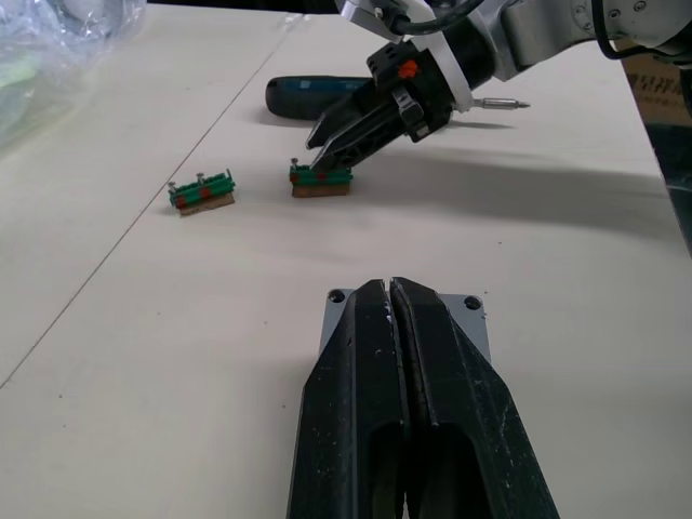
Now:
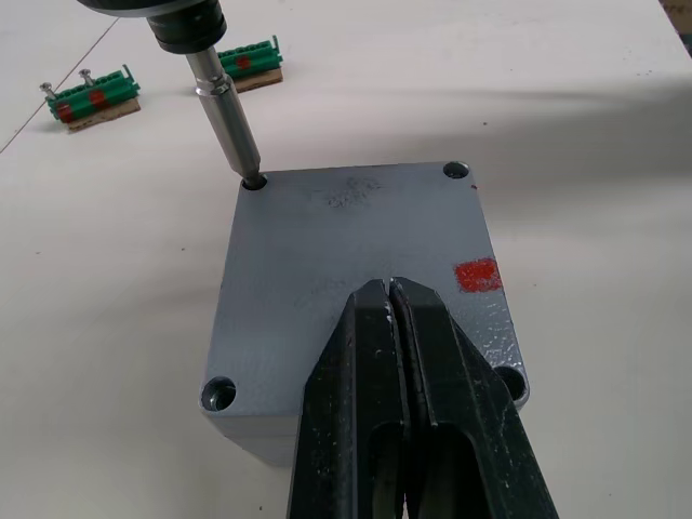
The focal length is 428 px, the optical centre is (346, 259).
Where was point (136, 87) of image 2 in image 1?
[233, 184]
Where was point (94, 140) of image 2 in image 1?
[199, 225]
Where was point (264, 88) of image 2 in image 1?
[336, 197]
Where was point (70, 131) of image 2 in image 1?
[182, 215]
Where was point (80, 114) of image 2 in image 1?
[191, 203]
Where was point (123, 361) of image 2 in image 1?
[221, 408]
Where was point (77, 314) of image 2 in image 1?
[188, 367]
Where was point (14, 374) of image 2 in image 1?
[144, 407]
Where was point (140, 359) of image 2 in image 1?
[233, 407]
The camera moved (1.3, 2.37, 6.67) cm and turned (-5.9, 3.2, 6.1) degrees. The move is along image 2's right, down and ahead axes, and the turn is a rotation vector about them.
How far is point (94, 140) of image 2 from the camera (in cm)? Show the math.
In image 1: (199, 225)
Lens distortion: small
Corrected for the turn = (199, 225) rotated by (5.9, -3.2, -6.1) degrees = (165, 197)
Disparity in x = 165 − 94 = 71 px
Pixels from centre = 165 − 346 = -181 px
Depth = (focal length × move right − pixels from centre × move ahead) / disparity = (428 × 1.3 − (-181) × 6.67) / 71 = (556.4 − (-1207.27)) / 71 = 1763.67 / 71 = 24.8 cm
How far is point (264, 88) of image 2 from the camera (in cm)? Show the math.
In image 1: (336, 197)
Lens distortion: small
Corrected for the turn = (336, 197) rotated by (5.9, -3.2, -6.1) degrees = (303, 154)
Disparity in y = 154 − 88 = 66 px
Pixels from centre = 154 − 259 = -105 px
Depth = (focal length × move down − pixels from centre × move ahead) / disparity = (428 × 2.37 − (-105) × 6.67) / 66 = (1014.36 − (-700.35)) / 66 = 1714.71 / 66 = 26.0 cm
